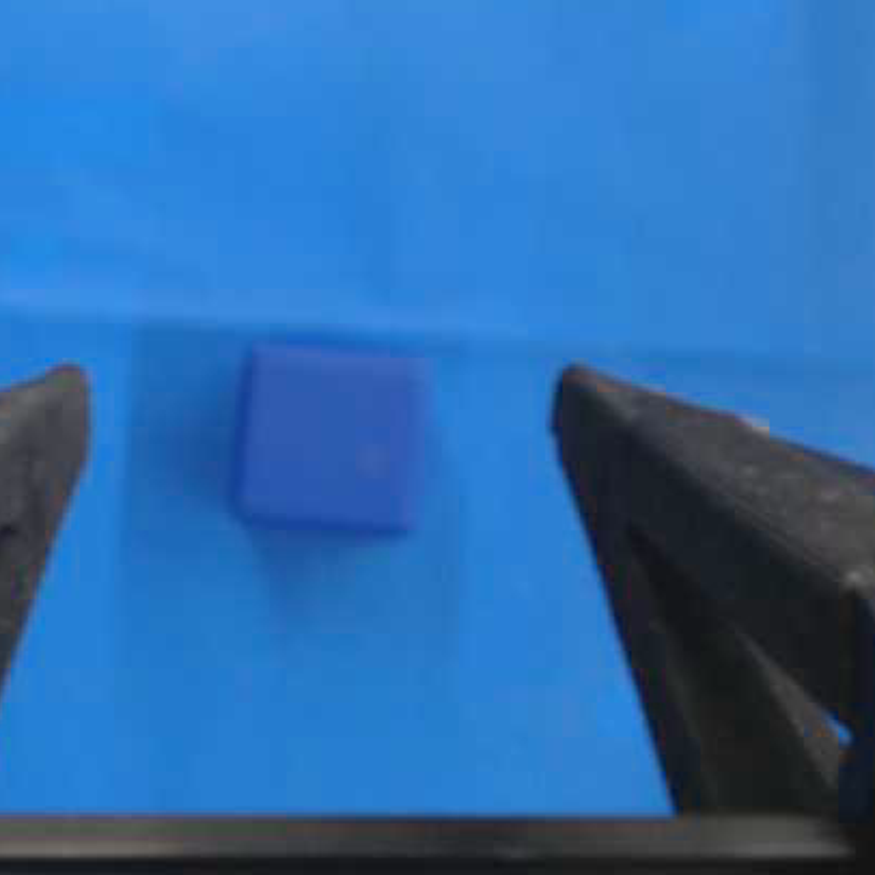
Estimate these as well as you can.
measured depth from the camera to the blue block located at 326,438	29 centimetres.
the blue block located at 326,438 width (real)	4 centimetres.
